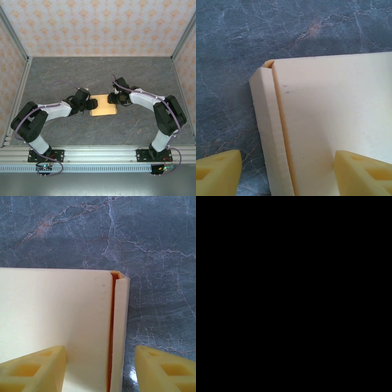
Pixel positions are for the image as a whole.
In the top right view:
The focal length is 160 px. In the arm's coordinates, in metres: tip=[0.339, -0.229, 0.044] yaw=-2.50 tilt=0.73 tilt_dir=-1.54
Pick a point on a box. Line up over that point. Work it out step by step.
Box: at (340, 114)
Going straight down, the gripper lands at: (287, 157)
Offset right in the image ~ 0.034 m
Offset up in the image ~ 0.025 m
Image right, in the arm's axes = (cos(yaw), sin(yaw)) = (cos(-2.50), sin(-2.50)) = (-0.801, -0.598)
Image up, in the arm's axes = (-sin(yaw), cos(yaw)) = (0.598, -0.801)
Move = offset right * image right + offset up * image up = 0.034 * (-0.801, -0.598) + 0.025 * (0.598, -0.801) = (-0.012, -0.040) m
Target = tip + move = (0.339, -0.229) + (-0.012, -0.040) = (0.327, -0.269) m
Distance to move = sqrt((-0.012)**2 + (-0.040)**2) = 0.042 m
Lined up already (within 0.02 m)? 0.042 >= 0.02, so no
